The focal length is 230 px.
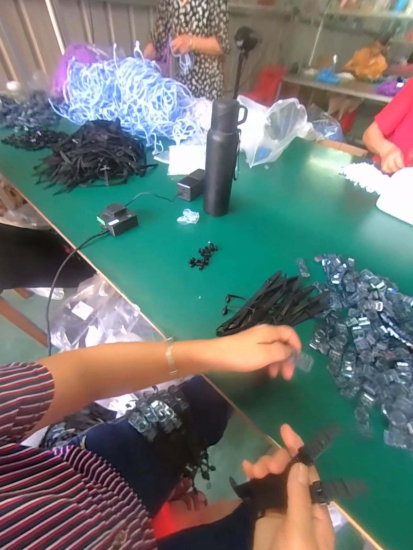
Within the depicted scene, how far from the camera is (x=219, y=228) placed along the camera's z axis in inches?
27.44

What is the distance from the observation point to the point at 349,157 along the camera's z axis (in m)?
1.151

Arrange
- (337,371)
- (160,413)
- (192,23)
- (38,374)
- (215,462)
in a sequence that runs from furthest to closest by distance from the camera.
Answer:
(192,23) > (215,462) > (160,413) > (337,371) > (38,374)

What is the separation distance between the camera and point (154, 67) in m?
1.100

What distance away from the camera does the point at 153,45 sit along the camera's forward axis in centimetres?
145.2

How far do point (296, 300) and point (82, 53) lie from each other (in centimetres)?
181.7

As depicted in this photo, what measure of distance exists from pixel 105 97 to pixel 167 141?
1.286 feet

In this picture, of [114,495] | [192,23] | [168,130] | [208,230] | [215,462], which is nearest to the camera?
[114,495]

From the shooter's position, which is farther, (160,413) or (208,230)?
(208,230)

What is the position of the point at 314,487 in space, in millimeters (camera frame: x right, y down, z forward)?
(102, 201, 215)

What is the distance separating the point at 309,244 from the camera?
835mm

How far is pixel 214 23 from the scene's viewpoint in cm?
129.1

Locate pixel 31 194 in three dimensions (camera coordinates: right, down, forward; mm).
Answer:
(-580, -266, 755)

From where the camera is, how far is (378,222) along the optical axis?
2.592 ft

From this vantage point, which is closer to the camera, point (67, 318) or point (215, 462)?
point (215, 462)

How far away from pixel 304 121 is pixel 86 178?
847mm

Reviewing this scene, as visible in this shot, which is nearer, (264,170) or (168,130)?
(264,170)

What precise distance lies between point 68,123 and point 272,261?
1.244m

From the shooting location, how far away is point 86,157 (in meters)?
0.773

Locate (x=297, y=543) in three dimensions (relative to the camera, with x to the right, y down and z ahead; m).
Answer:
(0.075, 0.223, 0.189)

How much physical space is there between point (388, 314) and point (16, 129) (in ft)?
5.293

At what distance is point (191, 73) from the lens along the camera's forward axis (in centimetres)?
143.6

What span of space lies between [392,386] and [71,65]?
5.871ft
